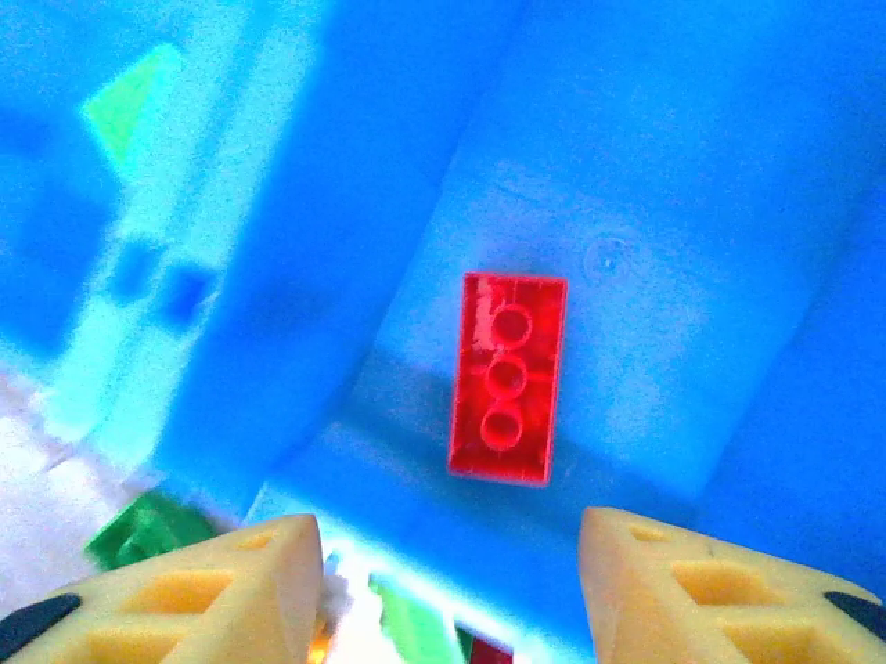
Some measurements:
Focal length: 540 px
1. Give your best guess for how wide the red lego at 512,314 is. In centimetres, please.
about 3.1 cm
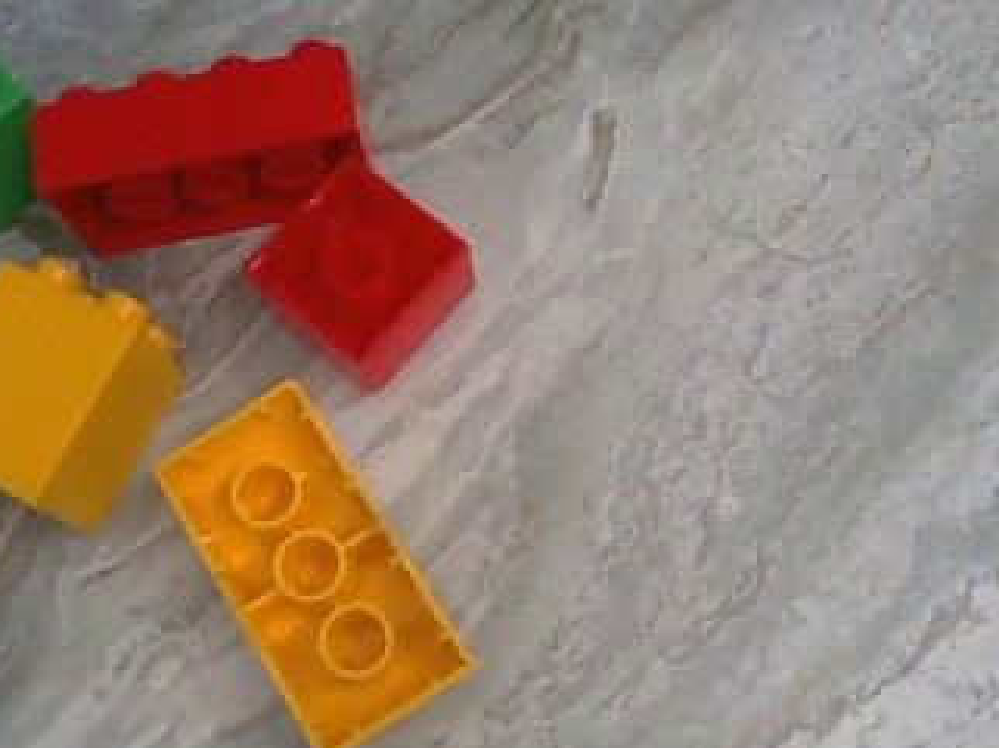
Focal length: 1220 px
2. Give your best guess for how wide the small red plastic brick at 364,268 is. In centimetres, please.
about 3.5 cm
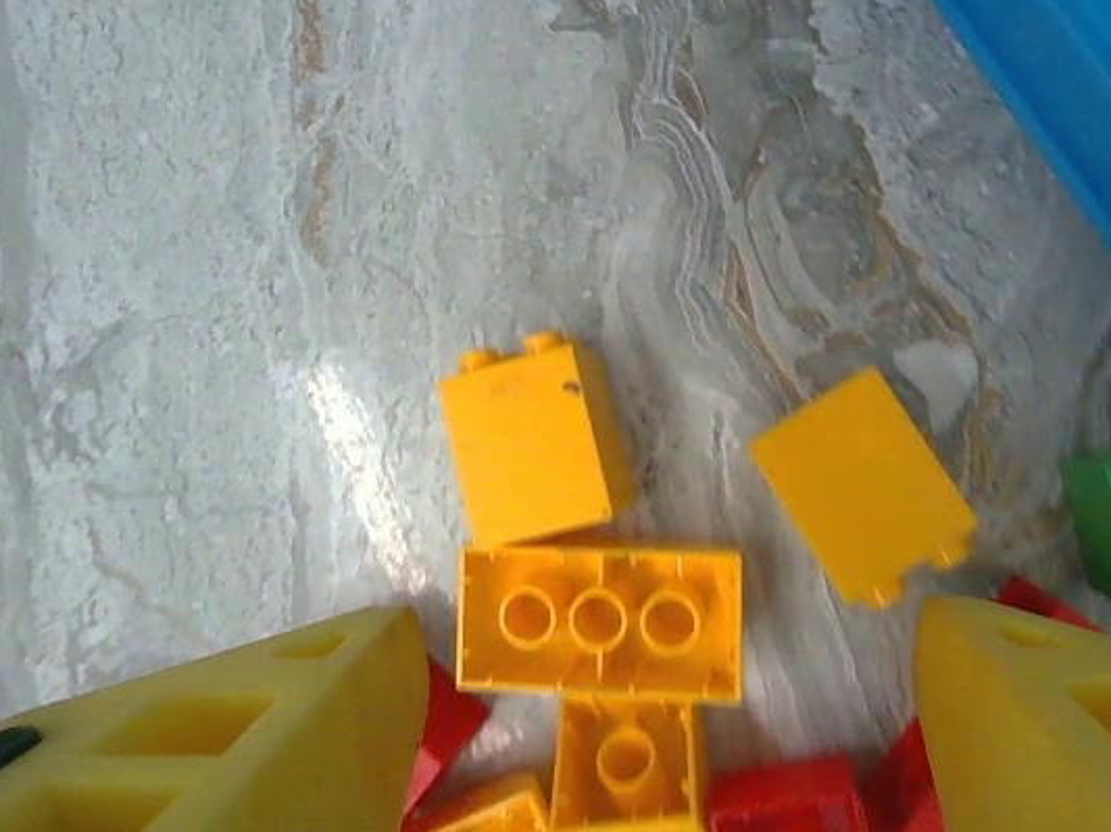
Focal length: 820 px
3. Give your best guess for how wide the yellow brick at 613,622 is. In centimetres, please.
about 3.1 cm
